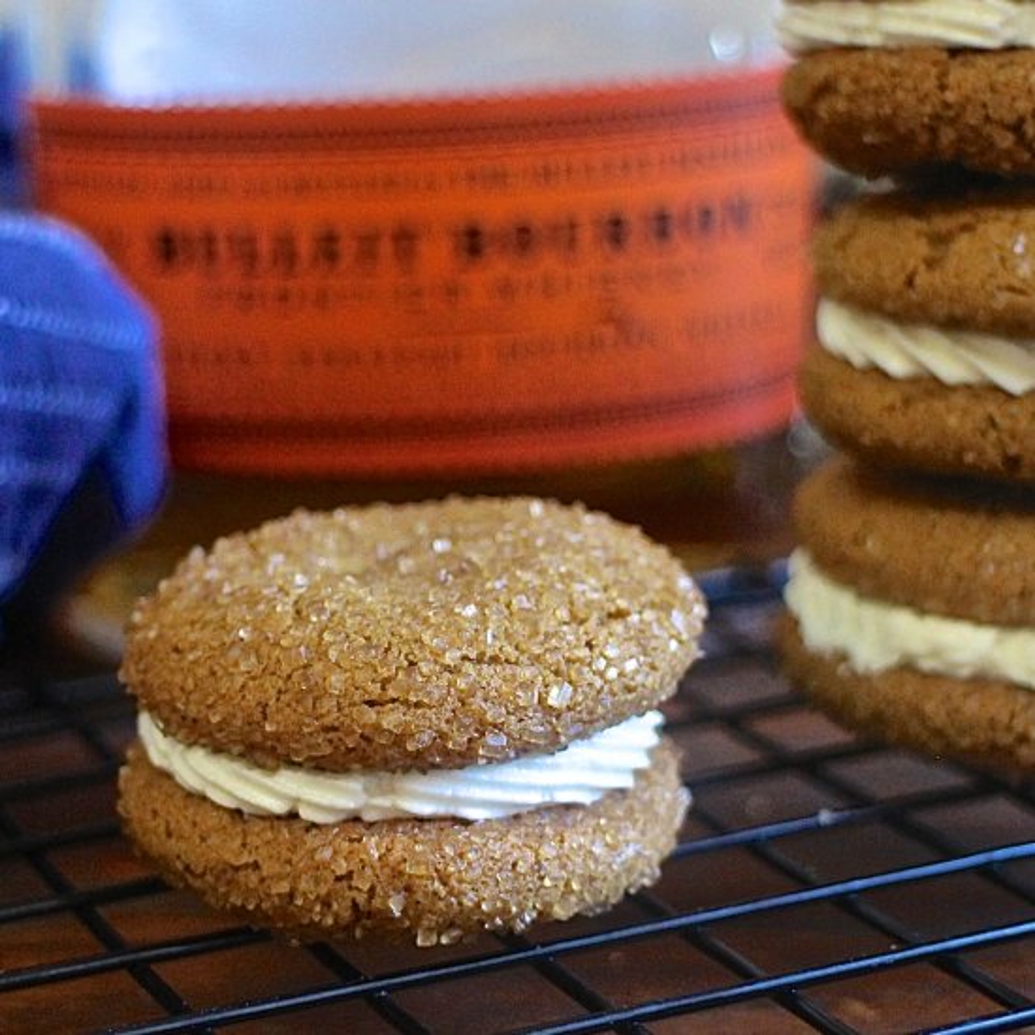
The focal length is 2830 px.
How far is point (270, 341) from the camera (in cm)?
42.0
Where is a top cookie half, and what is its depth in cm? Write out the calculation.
Location: (411, 635)
Endpoints: (128, 657), (699, 612)
Apparent span = sqrt((699 - 128)^2 + (657 - 612)^2) = 573 px
True span: about 6.0 cm
Depth = focal length * true span / apparent span = 2830 * 6.0 / 573 = 29.6 cm
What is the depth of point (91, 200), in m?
0.425
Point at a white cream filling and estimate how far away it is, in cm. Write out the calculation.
Location: (413, 787)
Endpoints: (160, 768), (650, 761)
Apparent span = sqrt((650 - 160)^2 + (768 - 761)^2) = 490 px
True span: about 5.2 cm
Depth = focal length * true span / apparent span = 2830 * 5.2 / 490 = 30.0 cm
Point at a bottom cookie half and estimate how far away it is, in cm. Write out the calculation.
Location: (407, 860)
Endpoints: (147, 855), (661, 860)
Apparent span = sqrt((661 - 147)^2 + (860 - 855)^2) = 514 px
True span: about 5.4 cm
Depth = focal length * true span / apparent span = 2830 * 5.4 / 514 = 29.7 cm
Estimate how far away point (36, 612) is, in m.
0.400
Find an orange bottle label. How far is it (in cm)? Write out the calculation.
Location: (456, 273)
Endpoints: (38, 200), (806, 285)
Apparent span = sqrt((806 - 38)^2 + (285 - 200)^2) = 773 px
True span: about 11.5 cm
Depth = focal length * true span / apparent span = 2830 * 11.5 / 773 = 42.1 cm
